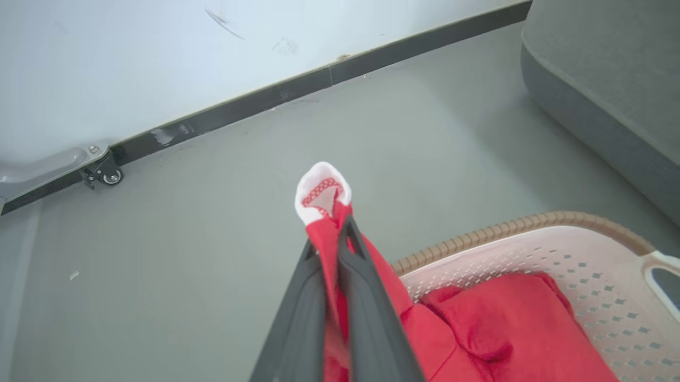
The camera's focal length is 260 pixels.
[request] Which is farther out, the white wall near (159,52) or pixel (234,368)?
[reply] Looks like the white wall near (159,52).
[request] Tell me how far it is between the white wall near (159,52) and pixel (172,222). Answer in centimetres.
[reply] Close to 28.3 cm.
[request] What depth does the camera see the small caster near (111,178) at in centimetres?
[reply] Maybe 48.0 cm.
